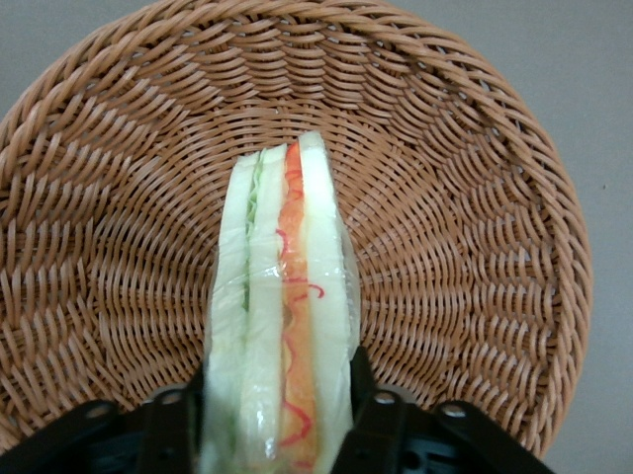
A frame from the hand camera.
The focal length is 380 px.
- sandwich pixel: [282, 326]
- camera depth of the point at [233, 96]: 19.9 cm
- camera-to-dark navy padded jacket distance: Not in frame
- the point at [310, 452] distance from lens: 12.5 cm
